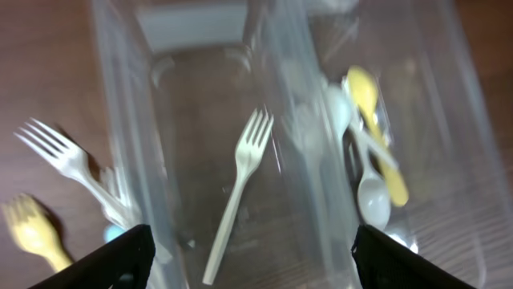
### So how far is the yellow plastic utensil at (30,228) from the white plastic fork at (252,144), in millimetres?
Approximately 207 mm.

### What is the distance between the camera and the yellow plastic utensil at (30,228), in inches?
The depth is 8.7 in.

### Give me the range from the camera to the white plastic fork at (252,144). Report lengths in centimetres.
The white plastic fork at (252,144) sits about 26.9 cm away.

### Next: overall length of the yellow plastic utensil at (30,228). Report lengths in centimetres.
around 6.6 cm

